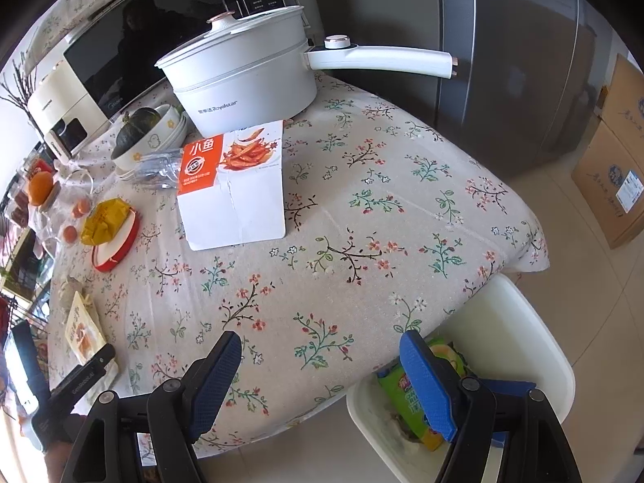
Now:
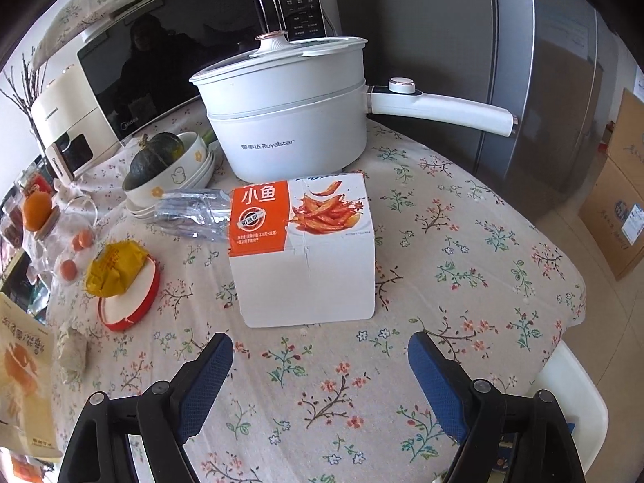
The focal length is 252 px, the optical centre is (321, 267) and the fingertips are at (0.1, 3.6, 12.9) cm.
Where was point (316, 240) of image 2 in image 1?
[236, 175]
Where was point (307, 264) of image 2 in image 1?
[230, 194]
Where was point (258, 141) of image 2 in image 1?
[209, 106]
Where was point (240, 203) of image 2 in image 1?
[188, 155]
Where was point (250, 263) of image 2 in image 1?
[190, 199]
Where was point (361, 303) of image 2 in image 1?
[274, 224]
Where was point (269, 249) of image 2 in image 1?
[203, 186]
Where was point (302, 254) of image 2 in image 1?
[226, 187]
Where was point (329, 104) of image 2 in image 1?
[262, 68]
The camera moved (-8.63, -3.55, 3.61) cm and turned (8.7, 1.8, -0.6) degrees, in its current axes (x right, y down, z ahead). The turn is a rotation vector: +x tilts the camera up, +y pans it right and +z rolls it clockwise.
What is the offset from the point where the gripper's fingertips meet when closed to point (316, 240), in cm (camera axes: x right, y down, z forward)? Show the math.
In image 1: (236, 175)
Lens distortion: too large to triangulate
Estimated depth ≈ 19.9 cm
Right of the camera = (x - centre x) × depth / focal length = (316 - 321) × 19.9 / 252 = -0.4 cm
Down from the camera = (y - centre y) × depth / focal length = (240 - 267) × 19.9 / 252 = -2.1 cm
Offset = (right, down, depth) - fingertips = (-0.4, -2.1, 19.9) - (0.1, 3.6, 12.9) = (-0.5, -5.7, 7.0) cm
Would the fingertips close on that exact spot? no
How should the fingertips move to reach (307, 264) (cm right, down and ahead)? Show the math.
In image 1: (230, 194)
Lens distortion: too large to triangulate
Estimated depth ≈ 20.0 cm
Right of the camera = (x - centre x) × depth / focal length = (307 - 321) × 20.0 / 252 = -1.1 cm
Down from the camera = (y - centre y) × depth / focal length = (264 - 267) × 20.0 / 252 = -0.2 cm
Offset = (right, down, depth) - fingertips = (-1.1, -0.2, 20.0) - (0.1, 3.6, 12.9) = (-1.2, -3.8, 7.1) cm
Would the fingertips close on that exact spot? no
